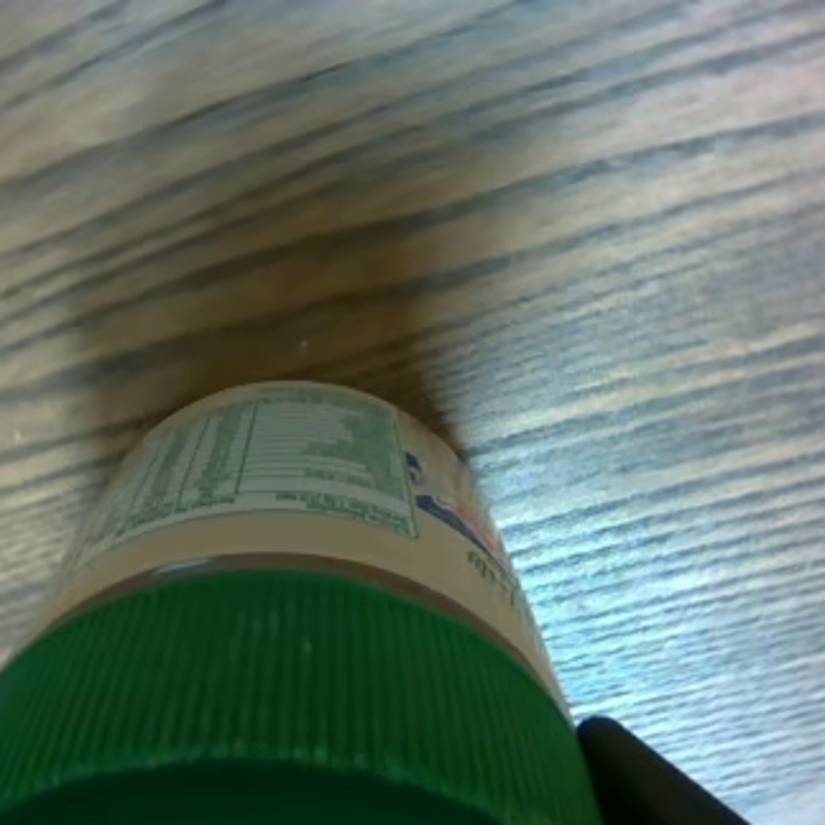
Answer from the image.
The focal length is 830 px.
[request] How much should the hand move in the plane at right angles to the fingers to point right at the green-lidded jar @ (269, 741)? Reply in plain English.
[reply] To aim the arm at the green-lidded jar @ (269, 741), jog it 0.2 cm left and 2.8 cm up.
